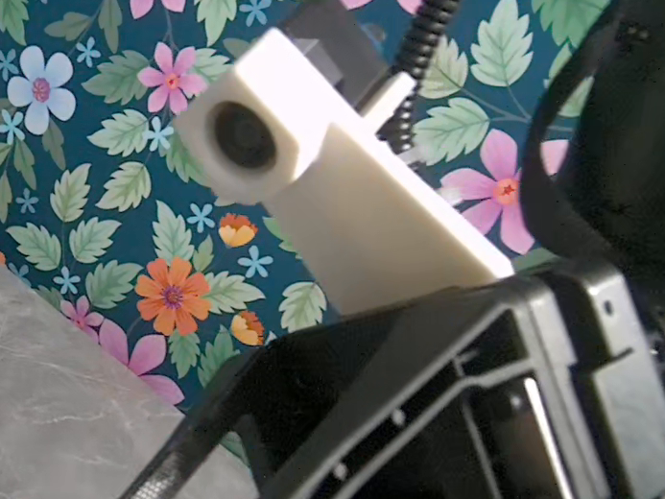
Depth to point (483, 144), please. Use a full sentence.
As far as I can tell, point (483, 144) is 66.4 cm from the camera.
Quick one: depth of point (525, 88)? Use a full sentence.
In this image, the depth of point (525, 88) is roughly 65.2 cm.
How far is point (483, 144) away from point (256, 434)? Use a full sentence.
The distance separating point (483, 144) and point (256, 434) is roughly 50.9 cm.
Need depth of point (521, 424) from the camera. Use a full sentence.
Seen from the camera, point (521, 424) lies at a depth of 15.0 cm.
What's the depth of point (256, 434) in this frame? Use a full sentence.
Point (256, 434) lies at roughly 19.3 cm from the camera.
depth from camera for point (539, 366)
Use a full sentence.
Seen from the camera, point (539, 366) lies at a depth of 15.2 cm.
